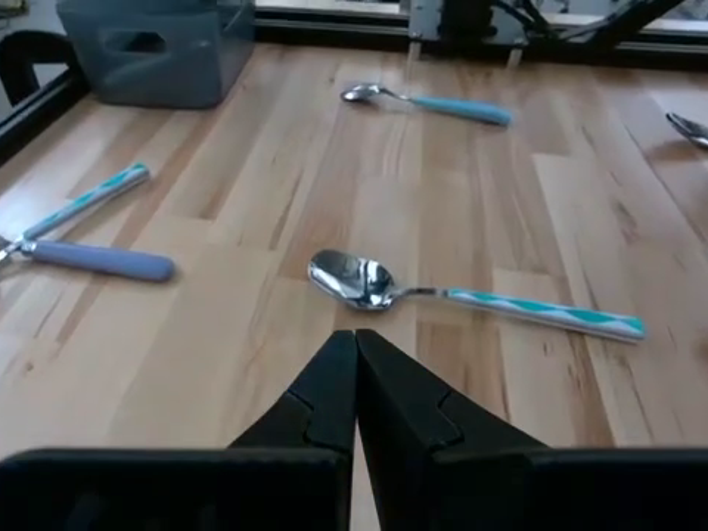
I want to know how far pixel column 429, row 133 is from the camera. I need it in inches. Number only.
16.3
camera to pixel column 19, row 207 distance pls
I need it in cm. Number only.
31.2
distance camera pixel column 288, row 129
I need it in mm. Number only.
411
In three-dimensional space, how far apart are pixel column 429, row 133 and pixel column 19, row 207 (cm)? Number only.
32.2
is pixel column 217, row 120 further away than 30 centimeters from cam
Yes.
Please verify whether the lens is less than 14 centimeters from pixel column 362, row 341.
Yes.
